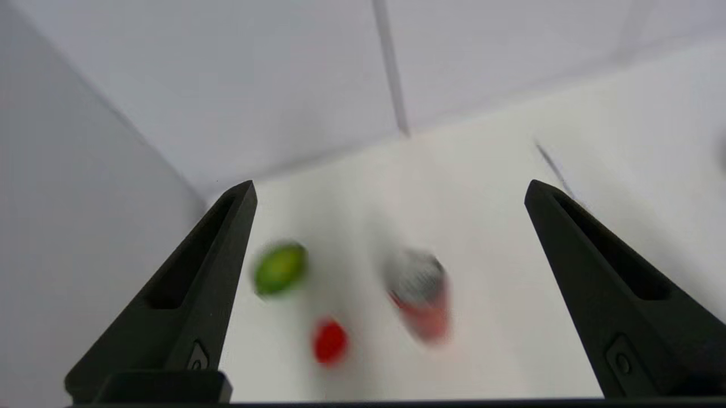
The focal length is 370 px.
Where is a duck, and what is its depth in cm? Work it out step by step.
Position in the image: (330, 341)
Endpoints: (326, 366), (333, 319)
Apparent size = sqrt((333 - 326)^2 + (366 - 319)^2) = 48 px
Real size: about 6.0 cm
Depth = focal length * real size / apparent size = 370 * 6.0 / 48 = 46.2 cm
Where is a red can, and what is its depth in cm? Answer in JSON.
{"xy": [423, 297], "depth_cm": 35.1}
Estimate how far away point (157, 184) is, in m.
0.560
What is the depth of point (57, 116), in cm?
41.7
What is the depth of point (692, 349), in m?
0.064
